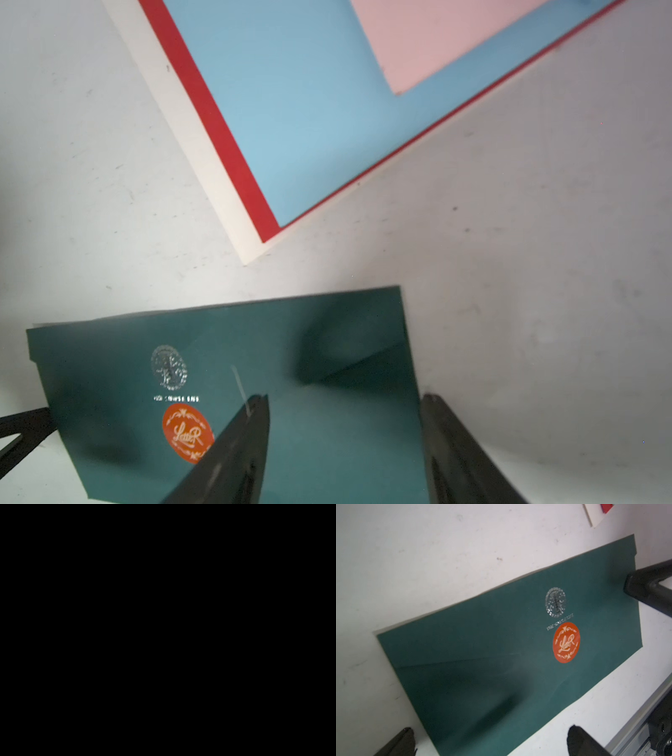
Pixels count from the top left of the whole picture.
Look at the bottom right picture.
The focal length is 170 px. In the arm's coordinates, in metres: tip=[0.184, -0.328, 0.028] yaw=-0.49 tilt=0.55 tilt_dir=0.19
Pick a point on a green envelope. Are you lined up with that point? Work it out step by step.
Green envelope: at (516, 660)
Going straight down, the gripper lands at: (482, 717)
Gap right in the image ≈ 0.026 m
Gap up in the image ≈ 0.033 m
Image right, in the arm's axes = (cos(yaw), sin(yaw)) = (cos(-0.49), sin(-0.49)) = (0.882, -0.471)
Image up, in the arm's axes = (-sin(yaw), cos(yaw)) = (0.471, 0.882)
Move = gap right * image right + gap up * image up = 0.026 * (0.882, -0.471) + 0.033 * (0.471, 0.882) = (0.038, 0.017) m
New position = tip + move = (0.184, -0.328) + (0.038, 0.017) = (0.222, -0.311) m
Length of the move = sqrt(0.038^2 + 0.017^2) = 0.042 m
Lined up (within 0.02 m)? 0.042 >= 0.02, so no
